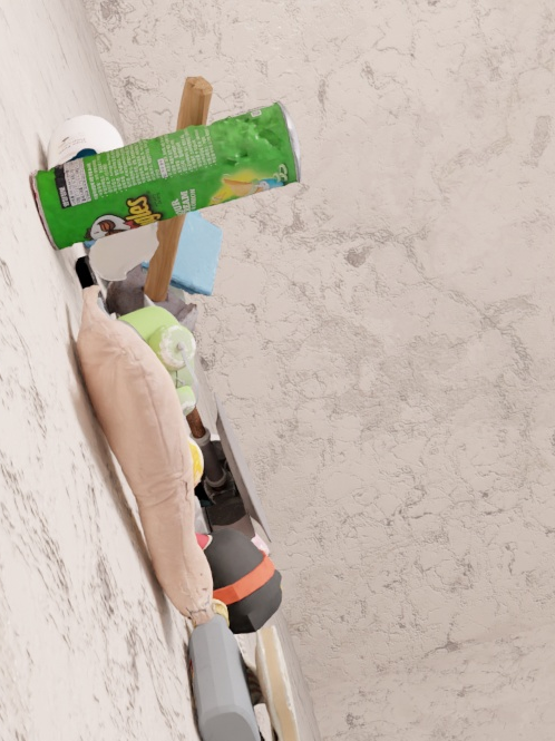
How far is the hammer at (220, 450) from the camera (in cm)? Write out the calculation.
Edges: (173, 290), (248, 535)
Actual size parallel to the image plane ≈ 27.6 cm
Size in pixels = √((248 - 173)² + (535 - 290)²) = 256 px
Focal length ≈ 1020 px
Distance = focal length · actual size / size in pixels = 1020 · 27.6 / 256 = 110.0 cm
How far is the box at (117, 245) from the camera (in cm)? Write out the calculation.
Edges: (83, 114), (120, 280)
Actual size parallel to the image plane ≈ 16.1 cm
Size in pixels = √((120 - 83)² + (280 - 114)²) = 170 px
Distance = focal length · actual size / size in pixels = 1020 · 16.1 / 170 = 96.6 cm
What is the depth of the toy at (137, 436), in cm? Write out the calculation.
Edges: (86, 287), (212, 619)
Actual size parallel to the image plane ≈ 29.2 cm
Size in pixels = √((212 - 86)² + (619 - 287)²) = 355 px
Distance = focal length · actual size / size in pixels = 1020 · 29.2 / 355 = 83.9 cm
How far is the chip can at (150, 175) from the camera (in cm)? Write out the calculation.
Edges: (38, 211), (293, 136)
Actual size parallel to the image plane ≈ 22.7 cm
Size in pixels = √((293 - 38)² + (211 - 136)²) = 266 px
Distance = focal length · actual size / size in pixels = 1020 · 22.7 / 266 = 87.0 cm
